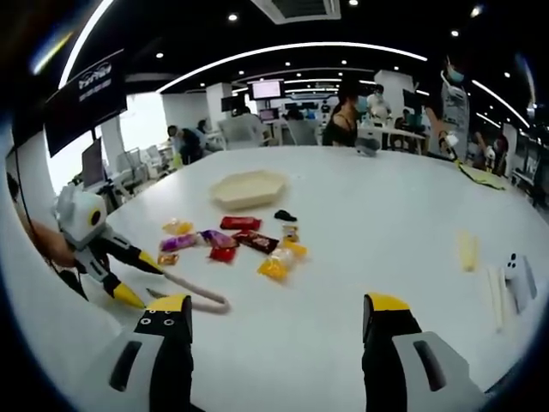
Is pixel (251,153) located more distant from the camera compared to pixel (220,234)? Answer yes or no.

Yes.

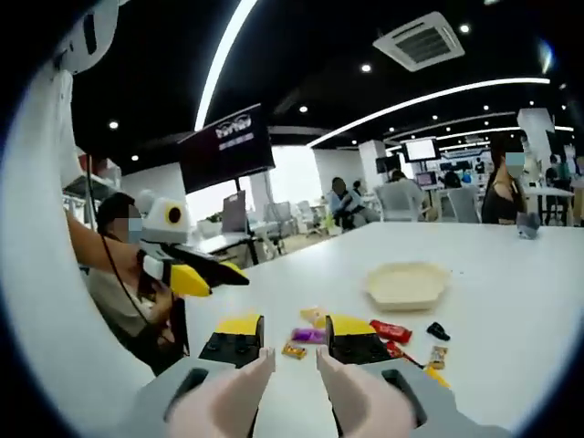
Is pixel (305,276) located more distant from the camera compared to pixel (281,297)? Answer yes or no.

Yes.

